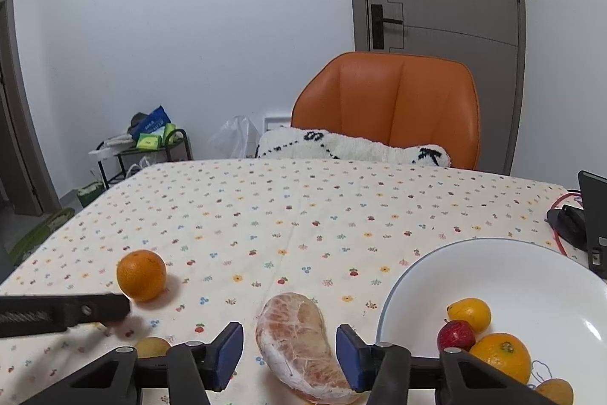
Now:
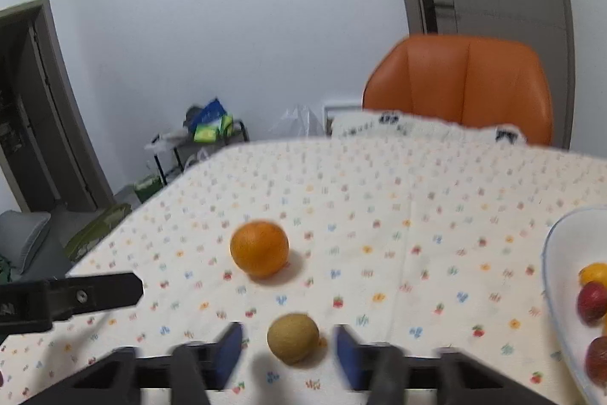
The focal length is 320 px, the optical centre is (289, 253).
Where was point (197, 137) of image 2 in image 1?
[140, 145]
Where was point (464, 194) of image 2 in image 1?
[353, 219]
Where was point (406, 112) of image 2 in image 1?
[332, 129]
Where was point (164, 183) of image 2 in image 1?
[107, 190]
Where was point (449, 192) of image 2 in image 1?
[338, 217]
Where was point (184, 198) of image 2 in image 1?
[99, 217]
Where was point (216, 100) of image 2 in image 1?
[160, 108]
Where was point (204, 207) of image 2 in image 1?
[113, 229]
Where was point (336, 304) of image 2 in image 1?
[199, 327]
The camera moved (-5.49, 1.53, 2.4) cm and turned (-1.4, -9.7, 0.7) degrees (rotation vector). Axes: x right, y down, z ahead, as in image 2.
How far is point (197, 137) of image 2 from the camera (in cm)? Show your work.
Same point in image 1: (140, 145)
Lens distortion: too large to triangulate
Depth by eye: about 172.2 cm
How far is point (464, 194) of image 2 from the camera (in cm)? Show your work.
Same point in image 1: (353, 219)
Lens distortion: too large to triangulate
Depth by eye: about 27.1 cm
